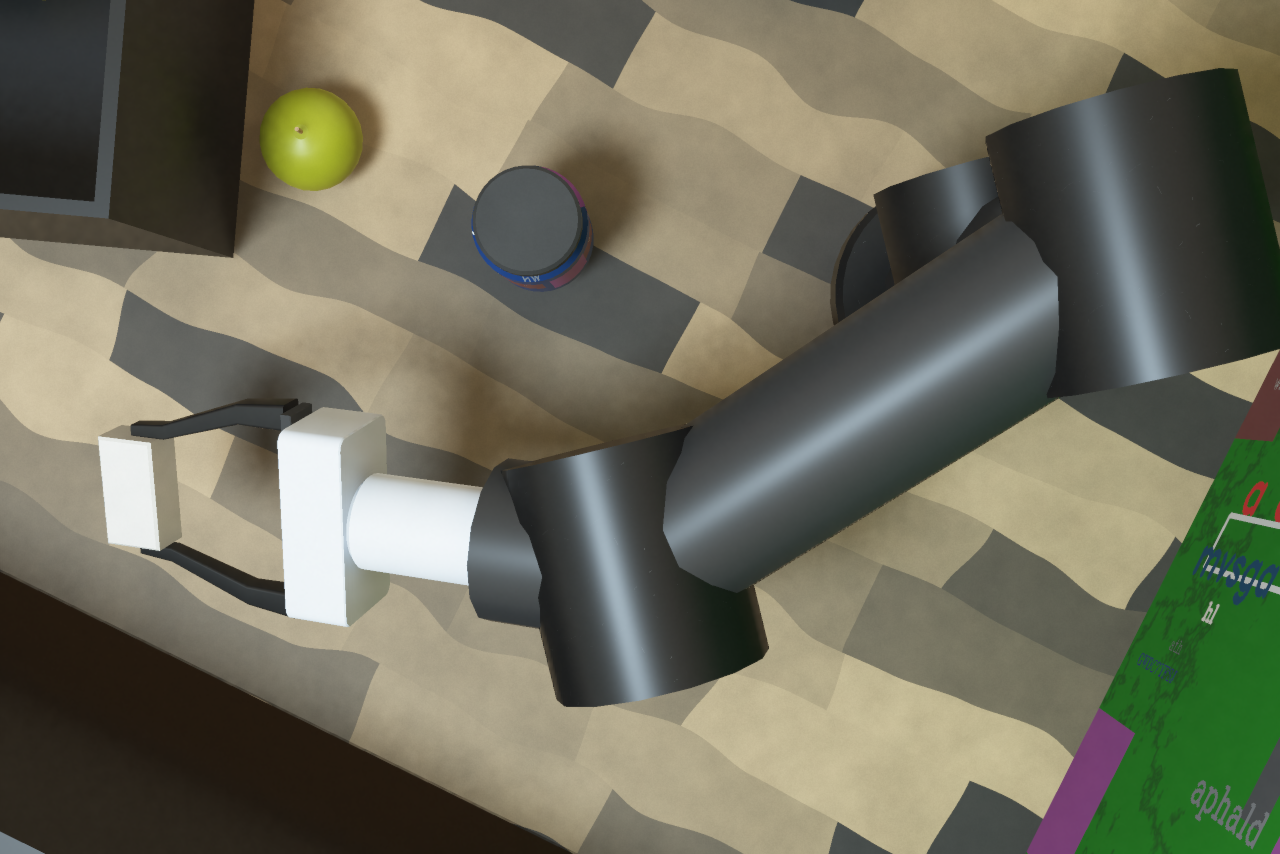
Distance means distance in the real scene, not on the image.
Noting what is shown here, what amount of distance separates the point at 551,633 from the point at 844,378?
182 millimetres

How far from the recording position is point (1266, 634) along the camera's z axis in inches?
31.07

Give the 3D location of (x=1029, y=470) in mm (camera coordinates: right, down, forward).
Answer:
(240, 27, 958)

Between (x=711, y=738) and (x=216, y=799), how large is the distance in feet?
0.975

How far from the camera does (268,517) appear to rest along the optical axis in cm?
96.2

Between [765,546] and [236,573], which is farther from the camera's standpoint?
[236,573]

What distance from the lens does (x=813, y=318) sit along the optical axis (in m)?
0.957

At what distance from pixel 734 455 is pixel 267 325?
0.393 meters

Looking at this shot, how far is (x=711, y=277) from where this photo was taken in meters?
0.957

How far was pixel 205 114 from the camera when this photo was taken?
876 mm

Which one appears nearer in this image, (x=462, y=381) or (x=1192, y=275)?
(x=1192, y=275)

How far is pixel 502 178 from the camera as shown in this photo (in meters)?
0.846

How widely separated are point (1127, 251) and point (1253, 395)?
39.6 centimetres

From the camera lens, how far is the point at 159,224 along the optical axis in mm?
814

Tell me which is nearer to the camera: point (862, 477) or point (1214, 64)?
point (862, 477)

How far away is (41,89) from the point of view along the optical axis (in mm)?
954

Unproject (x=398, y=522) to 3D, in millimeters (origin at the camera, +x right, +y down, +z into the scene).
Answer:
(-117, 46, 755)
